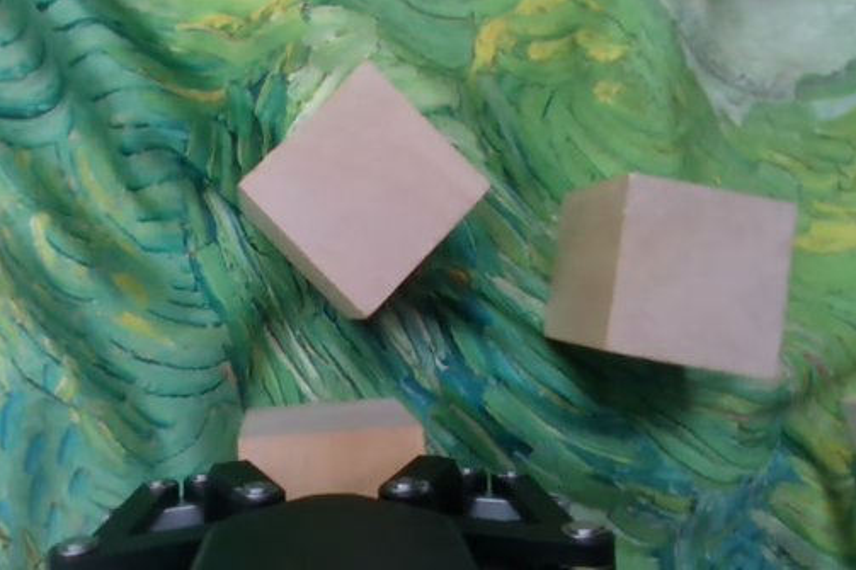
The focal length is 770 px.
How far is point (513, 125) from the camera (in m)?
0.299
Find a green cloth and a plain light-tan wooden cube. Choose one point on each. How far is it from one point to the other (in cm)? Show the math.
Green cloth: pixel (46, 99), depth ≈ 28.2 cm
Plain light-tan wooden cube: pixel (671, 271), depth ≈ 24.1 cm
Offset in the image plane ≈ 22.0 cm
Depth offset = 28.2 - 24.1 = 4.1 cm
Straight-line distance = √(offset in the image plane² + depth offset²) = √(22.0² + 4.1²) = 22.4 cm
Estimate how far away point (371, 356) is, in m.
0.291
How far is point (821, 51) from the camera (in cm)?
31.0
